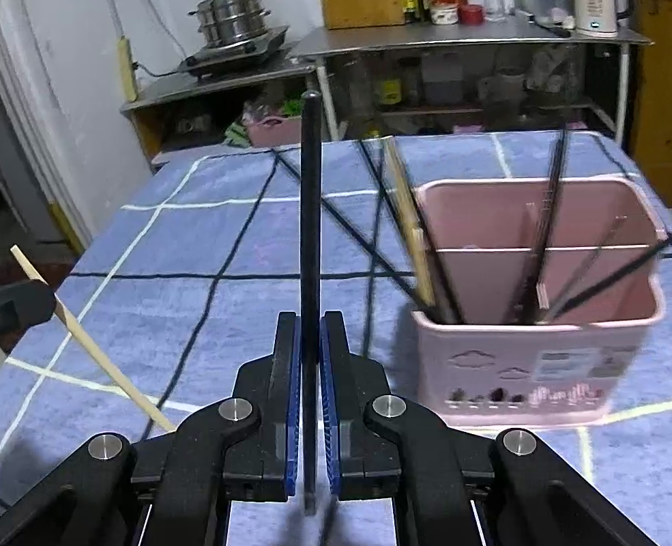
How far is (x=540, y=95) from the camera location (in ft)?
4.428

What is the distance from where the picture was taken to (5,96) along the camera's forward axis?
978 millimetres

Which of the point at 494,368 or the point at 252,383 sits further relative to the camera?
the point at 494,368

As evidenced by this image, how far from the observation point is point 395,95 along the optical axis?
1487mm

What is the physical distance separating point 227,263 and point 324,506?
29.3cm

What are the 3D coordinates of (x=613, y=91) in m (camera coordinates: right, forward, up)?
(1.030, 1.177, 0.614)

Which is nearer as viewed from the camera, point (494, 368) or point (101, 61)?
point (494, 368)

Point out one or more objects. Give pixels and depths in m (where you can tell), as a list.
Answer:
- blue checked tabletop [205,240]: 0.502 m
- black chopstick [310,207]
- pink holder [490,360]: 0.223 m

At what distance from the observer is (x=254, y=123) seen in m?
1.313

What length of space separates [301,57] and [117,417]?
115.8 cm

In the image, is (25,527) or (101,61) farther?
(101,61)

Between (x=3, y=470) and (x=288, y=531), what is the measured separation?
0.920 ft

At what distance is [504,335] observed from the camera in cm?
20.5

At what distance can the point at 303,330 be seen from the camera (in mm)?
115

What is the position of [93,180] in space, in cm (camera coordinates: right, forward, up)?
(-83.0, 124.1, 29.9)

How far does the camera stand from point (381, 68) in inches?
56.54

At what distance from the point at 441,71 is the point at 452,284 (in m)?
1.411

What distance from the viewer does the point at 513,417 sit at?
0.261m
